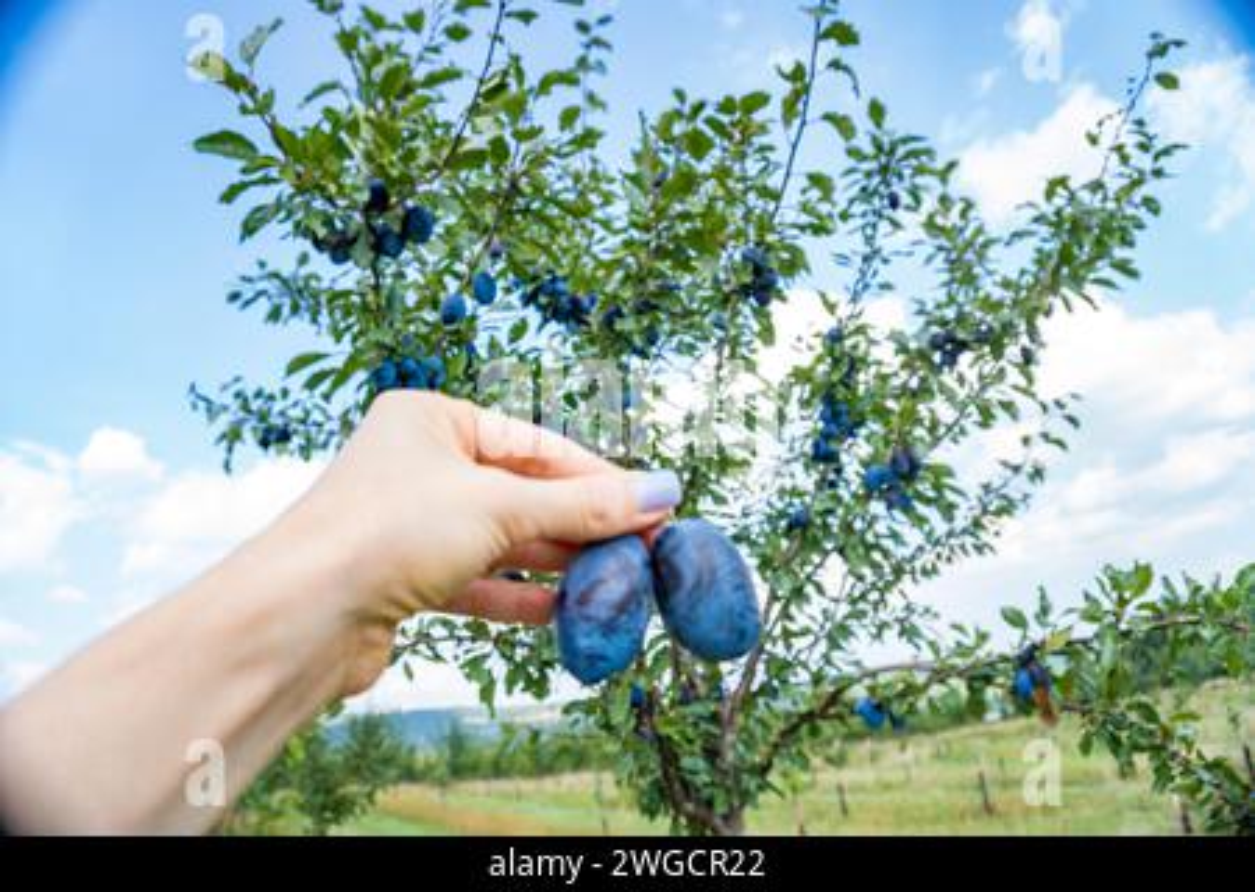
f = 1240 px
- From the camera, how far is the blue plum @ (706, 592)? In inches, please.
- 15.1 in
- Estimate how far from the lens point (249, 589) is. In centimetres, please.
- 33.5 cm
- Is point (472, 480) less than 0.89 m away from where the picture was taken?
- yes
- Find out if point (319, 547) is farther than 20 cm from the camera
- yes
